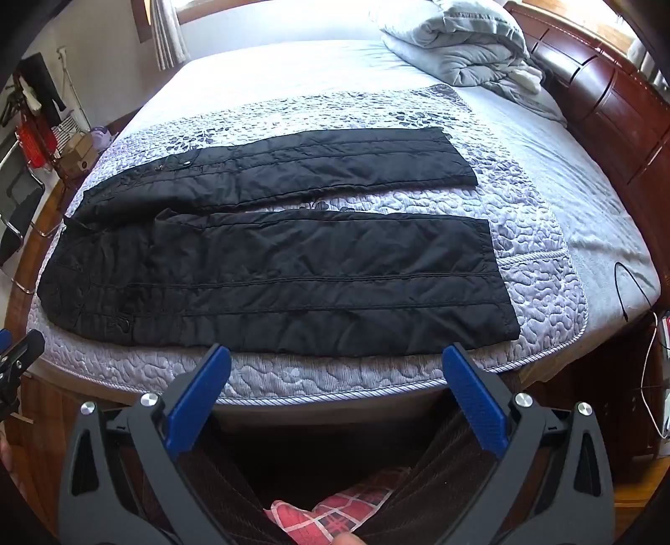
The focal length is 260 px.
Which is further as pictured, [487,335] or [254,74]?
[254,74]

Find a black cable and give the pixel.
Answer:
(616,274)

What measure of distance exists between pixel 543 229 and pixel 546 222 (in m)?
0.028

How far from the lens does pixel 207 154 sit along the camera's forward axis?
0.467 metres

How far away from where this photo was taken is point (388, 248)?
13.63 inches

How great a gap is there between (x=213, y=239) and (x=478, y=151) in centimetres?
56.8

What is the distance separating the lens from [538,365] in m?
0.287

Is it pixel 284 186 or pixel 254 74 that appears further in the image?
pixel 254 74

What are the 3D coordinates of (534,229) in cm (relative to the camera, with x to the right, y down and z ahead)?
(36.9, -8.6, 37.0)

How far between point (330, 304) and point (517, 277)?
0.298 metres

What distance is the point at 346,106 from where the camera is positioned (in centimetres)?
58.4

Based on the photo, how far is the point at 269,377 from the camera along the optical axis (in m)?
0.280

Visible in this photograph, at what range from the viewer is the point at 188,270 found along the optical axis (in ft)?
1.058

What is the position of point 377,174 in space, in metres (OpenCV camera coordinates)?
(0.069, -0.172, 0.413)

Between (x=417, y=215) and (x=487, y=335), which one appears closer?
(x=487, y=335)

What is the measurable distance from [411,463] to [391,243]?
16.31 inches

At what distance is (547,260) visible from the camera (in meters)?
0.345

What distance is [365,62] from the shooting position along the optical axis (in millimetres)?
794
